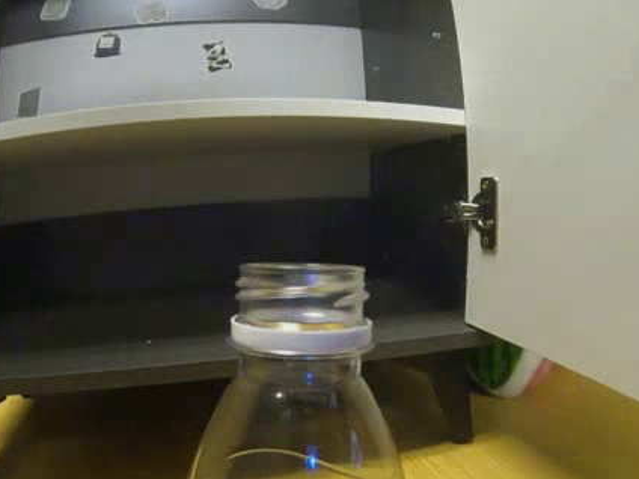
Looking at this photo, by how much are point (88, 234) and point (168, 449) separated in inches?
11.88

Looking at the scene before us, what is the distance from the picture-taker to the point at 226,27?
588 mm

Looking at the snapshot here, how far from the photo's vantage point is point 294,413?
97mm

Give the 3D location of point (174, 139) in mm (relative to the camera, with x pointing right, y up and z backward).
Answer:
(-120, 101, -390)

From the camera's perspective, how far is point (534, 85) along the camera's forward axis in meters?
0.30

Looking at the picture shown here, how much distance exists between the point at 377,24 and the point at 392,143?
0.23 metres

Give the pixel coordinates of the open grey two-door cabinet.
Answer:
[198, 128]

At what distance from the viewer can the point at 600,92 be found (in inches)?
9.47

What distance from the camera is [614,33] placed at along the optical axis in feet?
0.72

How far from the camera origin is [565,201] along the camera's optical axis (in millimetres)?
280

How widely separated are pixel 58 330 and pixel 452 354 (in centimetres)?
35.9

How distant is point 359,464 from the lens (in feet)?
0.31

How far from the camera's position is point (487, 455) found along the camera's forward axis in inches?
14.89

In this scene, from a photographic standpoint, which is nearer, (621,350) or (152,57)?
(621,350)

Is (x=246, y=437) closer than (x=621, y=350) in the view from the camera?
Yes

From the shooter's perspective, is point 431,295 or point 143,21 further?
point 143,21

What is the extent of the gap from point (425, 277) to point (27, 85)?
55.6 cm

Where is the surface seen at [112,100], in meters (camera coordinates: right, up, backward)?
(-0.255, 0.213, -0.554)
